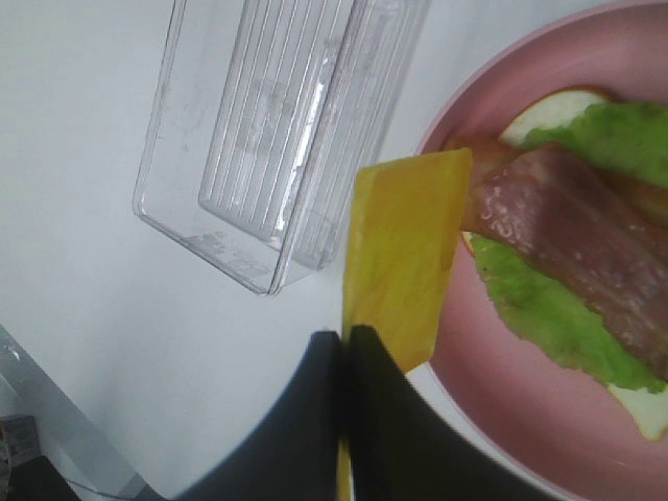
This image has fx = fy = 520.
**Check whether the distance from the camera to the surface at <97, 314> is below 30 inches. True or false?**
true

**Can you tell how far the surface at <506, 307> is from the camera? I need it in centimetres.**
23.7 centimetres

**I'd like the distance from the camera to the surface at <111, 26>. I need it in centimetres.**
45.6 centimetres

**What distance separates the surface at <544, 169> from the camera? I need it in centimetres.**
22.0 centimetres

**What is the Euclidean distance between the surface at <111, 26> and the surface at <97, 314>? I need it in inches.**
10.1 inches

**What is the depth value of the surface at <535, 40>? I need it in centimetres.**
22.5 centimetres

